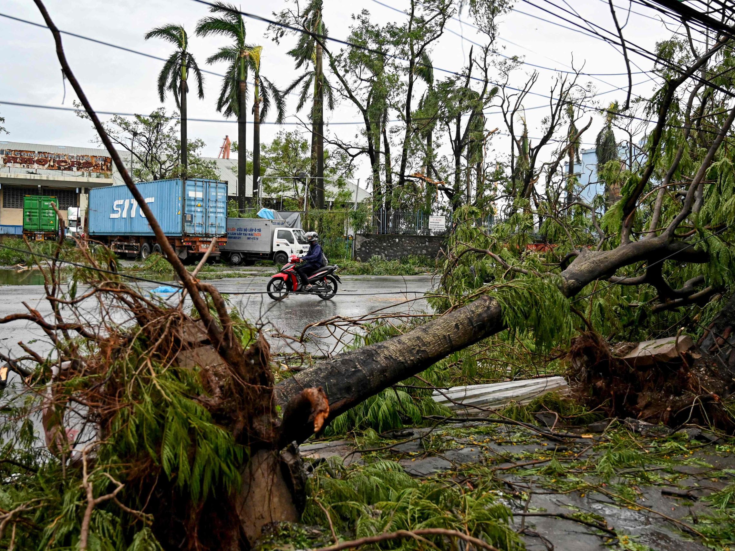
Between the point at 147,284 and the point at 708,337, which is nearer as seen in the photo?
the point at 147,284

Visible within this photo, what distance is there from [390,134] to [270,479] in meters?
24.6

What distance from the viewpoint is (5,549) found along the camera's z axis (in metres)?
2.47

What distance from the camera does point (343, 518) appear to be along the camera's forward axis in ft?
10.4

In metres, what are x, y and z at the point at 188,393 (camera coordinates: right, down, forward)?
(-0.79, 0.52, 2.69)

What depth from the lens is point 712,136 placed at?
8.59m

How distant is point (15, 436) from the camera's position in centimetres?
302

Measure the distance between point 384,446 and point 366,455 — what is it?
0.26m

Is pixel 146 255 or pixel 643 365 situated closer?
pixel 643 365

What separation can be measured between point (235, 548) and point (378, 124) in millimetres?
25094

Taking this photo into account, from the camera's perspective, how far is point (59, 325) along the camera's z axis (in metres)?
3.03

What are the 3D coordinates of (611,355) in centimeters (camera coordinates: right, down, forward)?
(224, 74, 558)

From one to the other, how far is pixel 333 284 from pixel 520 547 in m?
11.4

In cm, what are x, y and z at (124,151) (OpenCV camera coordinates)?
(-1731, -881, 4374)

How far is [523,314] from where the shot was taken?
446 cm

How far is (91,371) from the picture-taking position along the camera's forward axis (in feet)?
9.44

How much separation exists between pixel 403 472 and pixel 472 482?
0.43 metres

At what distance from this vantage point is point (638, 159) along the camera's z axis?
13.3 metres

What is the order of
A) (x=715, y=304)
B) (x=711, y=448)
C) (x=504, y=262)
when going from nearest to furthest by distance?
(x=711, y=448)
(x=504, y=262)
(x=715, y=304)

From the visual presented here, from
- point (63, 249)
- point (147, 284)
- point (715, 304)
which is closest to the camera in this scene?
point (63, 249)

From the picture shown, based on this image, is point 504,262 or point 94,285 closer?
point 94,285

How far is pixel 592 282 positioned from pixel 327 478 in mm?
4799

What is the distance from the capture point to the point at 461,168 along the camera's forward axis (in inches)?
1005
